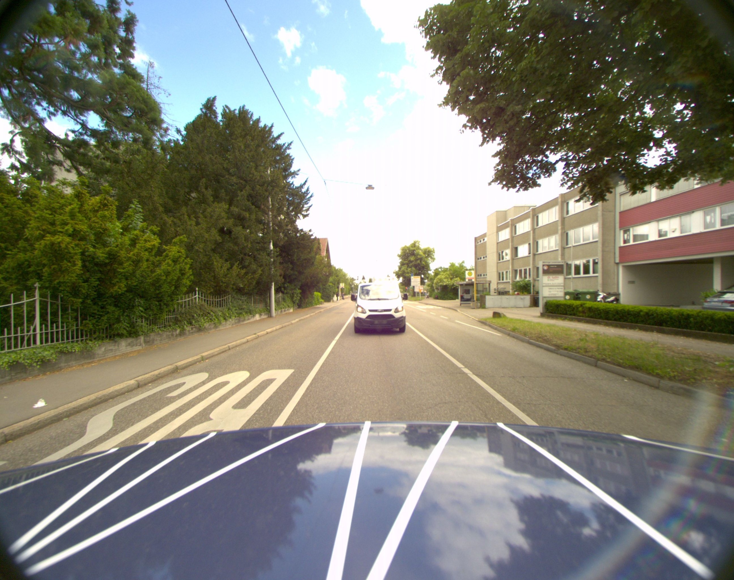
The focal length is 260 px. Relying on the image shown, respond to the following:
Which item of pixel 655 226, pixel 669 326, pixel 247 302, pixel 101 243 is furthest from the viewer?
pixel 655 226

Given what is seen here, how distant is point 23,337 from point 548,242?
38.4 metres

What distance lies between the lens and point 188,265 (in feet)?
26.2

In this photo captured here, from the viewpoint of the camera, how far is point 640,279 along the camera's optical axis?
22402 millimetres

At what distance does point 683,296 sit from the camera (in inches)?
882

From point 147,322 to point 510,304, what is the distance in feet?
78.0

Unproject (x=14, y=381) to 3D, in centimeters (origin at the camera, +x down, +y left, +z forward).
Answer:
(152, 606, 442)

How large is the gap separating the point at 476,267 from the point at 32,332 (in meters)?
53.6

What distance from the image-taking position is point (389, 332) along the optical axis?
35.4 feet

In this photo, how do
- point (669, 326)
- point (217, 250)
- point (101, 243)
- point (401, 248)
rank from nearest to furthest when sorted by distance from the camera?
point (101, 243) < point (669, 326) < point (217, 250) < point (401, 248)

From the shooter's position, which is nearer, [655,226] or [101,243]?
[101,243]

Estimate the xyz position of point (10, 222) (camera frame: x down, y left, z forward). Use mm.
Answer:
(-1376, 6996, 5036)

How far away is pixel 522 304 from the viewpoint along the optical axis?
22.2 metres

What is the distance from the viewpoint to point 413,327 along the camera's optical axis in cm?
1273

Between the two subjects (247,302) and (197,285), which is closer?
(197,285)

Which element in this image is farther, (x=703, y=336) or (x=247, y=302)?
(x=247, y=302)

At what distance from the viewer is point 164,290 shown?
7252 mm

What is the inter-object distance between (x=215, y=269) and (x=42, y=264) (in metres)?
5.36

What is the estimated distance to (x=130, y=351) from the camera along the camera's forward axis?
21.6 ft

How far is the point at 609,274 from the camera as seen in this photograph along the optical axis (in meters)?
22.9

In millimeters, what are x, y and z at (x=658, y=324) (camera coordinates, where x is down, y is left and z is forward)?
(1108, -10112, 8985)

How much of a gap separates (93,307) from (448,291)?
5125cm

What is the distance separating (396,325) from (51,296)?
28.3 ft
